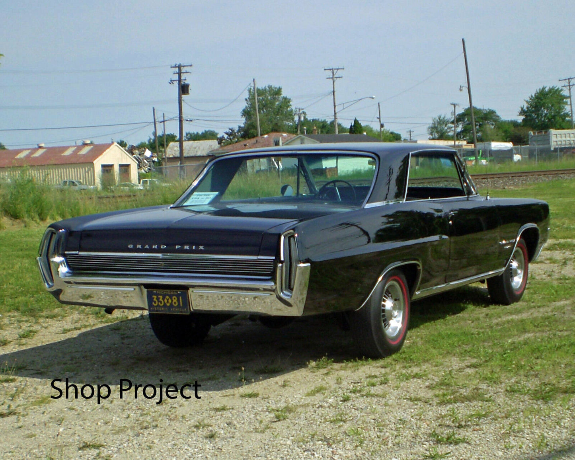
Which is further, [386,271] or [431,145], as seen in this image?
[431,145]

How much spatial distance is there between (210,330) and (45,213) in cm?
1321

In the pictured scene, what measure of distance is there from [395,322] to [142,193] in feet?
53.7

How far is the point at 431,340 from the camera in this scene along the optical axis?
5793 mm

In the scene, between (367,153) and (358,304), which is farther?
(367,153)

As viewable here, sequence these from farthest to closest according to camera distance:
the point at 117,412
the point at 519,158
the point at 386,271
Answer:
the point at 519,158 → the point at 386,271 → the point at 117,412

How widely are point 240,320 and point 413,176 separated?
7.72ft

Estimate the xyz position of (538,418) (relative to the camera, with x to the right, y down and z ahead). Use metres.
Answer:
(1.36, 1.02, 3.89)

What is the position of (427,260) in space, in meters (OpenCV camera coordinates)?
(1.08, 0.23, 5.58)

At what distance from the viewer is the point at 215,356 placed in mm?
5691

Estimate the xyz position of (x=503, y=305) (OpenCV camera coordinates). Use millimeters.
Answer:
(2164, 760, 7246)

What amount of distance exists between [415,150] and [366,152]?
0.53 meters

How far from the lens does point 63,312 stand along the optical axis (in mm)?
7641

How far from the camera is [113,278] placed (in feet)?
15.9

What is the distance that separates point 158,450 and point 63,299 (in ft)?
5.96

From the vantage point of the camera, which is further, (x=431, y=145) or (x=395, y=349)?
(x=431, y=145)

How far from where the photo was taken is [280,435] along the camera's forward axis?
3812 mm

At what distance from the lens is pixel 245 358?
554 cm

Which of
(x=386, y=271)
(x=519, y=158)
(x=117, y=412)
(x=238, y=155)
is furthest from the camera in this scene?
(x=519, y=158)

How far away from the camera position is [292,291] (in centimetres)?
437

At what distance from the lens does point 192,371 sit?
5.21 metres

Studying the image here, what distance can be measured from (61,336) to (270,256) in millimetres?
3156

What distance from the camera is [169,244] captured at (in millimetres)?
4664
